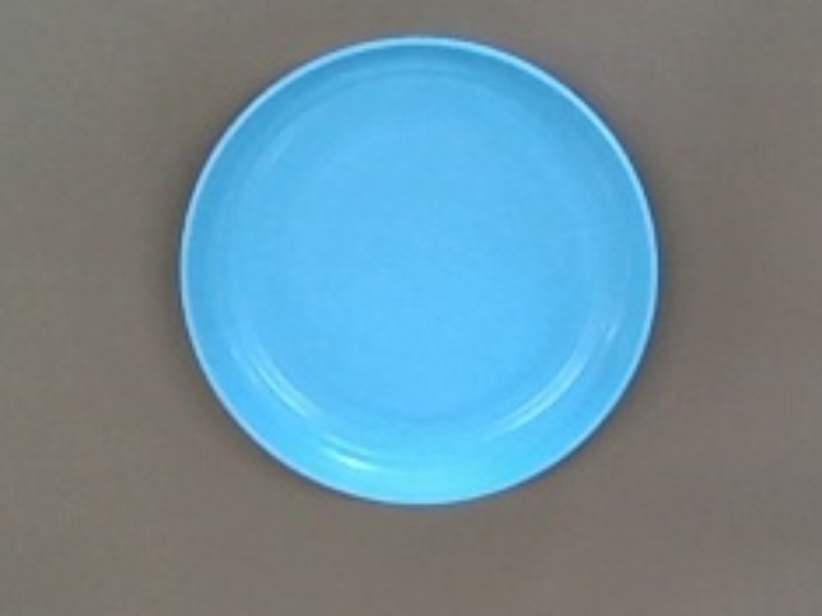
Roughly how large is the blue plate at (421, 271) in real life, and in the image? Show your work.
Actual size: about 20.3 cm
Opposite edges: (180, 273), (659, 273)
Size in pixels = 659 - 180 = 479 px
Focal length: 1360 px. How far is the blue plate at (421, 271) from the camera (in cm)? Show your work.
Distance = focal length * actual size / size in pixels = 1360 * 20.3 / 479 = 57.6 cm
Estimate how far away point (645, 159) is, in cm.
58.1
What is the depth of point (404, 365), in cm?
59.7
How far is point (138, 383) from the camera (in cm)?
60.1
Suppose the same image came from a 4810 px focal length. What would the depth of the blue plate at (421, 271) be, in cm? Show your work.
Distance = focal length * actual size / size in pixels = 4810 * 20.3 / 479 = 203.8 cm
